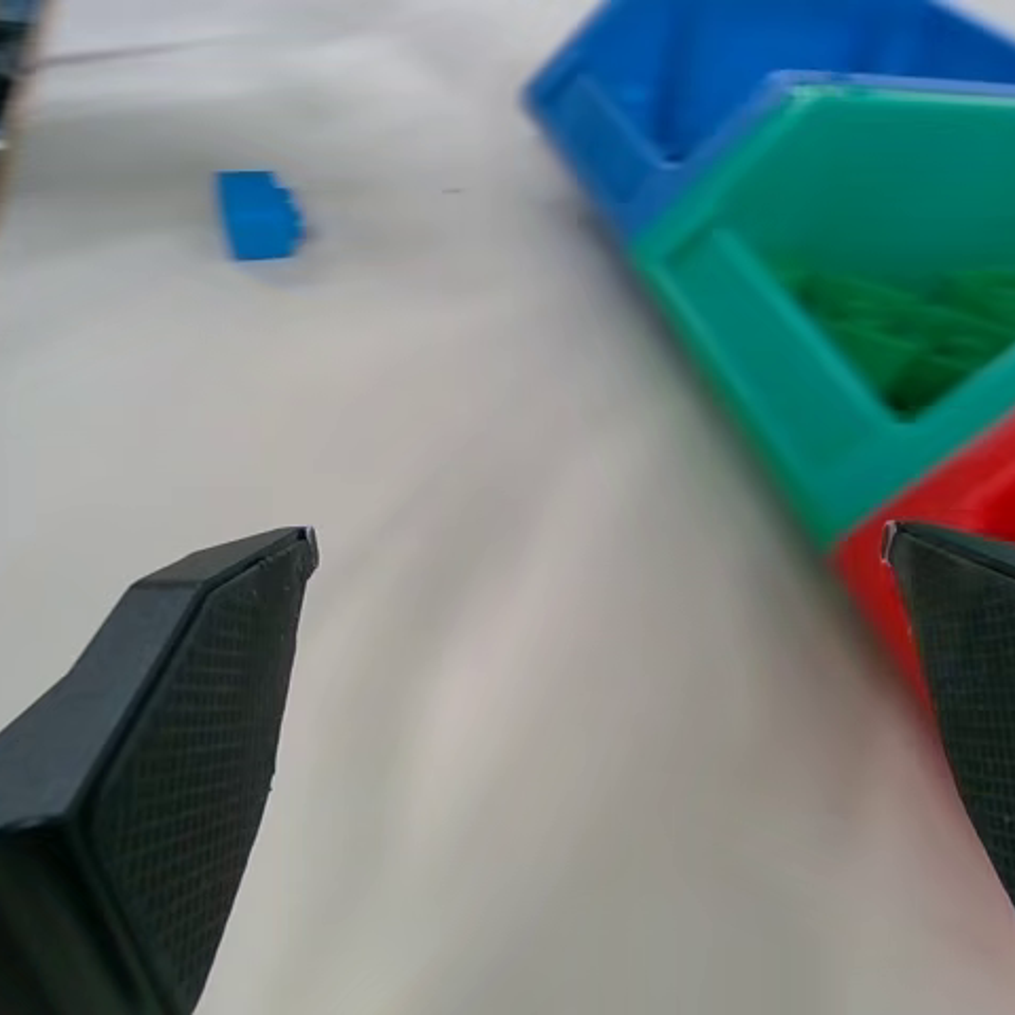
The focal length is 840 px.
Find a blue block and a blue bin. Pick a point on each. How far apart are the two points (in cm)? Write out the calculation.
Blue block: pixel (261, 216), depth ~ 26.4 cm
Blue bin: pixel (658, 83), depth ~ 32.5 cm
Gap in the image plane ~ 15.2 cm
Depth gap = 32.5 - 26.4 = 6.1 cm
Straight-line distance = sqrt(gap in the image plane**2 + depth gap**2) = sqrt(15.2**2 + 6.1**2) = 16.4 cm
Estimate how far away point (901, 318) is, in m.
0.26
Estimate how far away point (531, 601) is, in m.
0.20
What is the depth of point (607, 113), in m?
0.28
